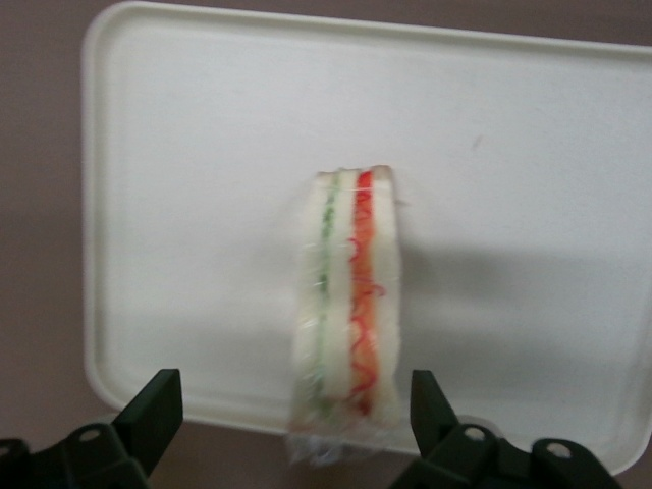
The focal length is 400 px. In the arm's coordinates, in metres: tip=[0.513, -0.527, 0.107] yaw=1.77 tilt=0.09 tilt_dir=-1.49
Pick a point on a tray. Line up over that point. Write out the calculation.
Tray: at (514, 140)
Spot straight below the gripper: (310, 342)
Error right in the picture ~ 0.117 m
Error up in the picture ~ 0.105 m
Picture right, in the arm's axes = (cos(yaw), sin(yaw)) = (cos(1.77), sin(1.77)) = (-0.198, 0.980)
Picture up, in the arm's axes = (-sin(yaw), cos(yaw)) = (-0.980, -0.198)
Move = error right * picture right + error up * picture up = 0.117 * (-0.198, 0.980) + 0.105 * (-0.980, -0.198) = (-0.126, 0.094) m
New position = tip + move = (0.513, -0.527) + (-0.126, 0.094) = (0.387, -0.433) m
Length of the move = sqrt((-0.126)**2 + 0.094**2) = 0.157 m
Already lined up (within 0.02 m)? 0.157 >= 0.02, so no
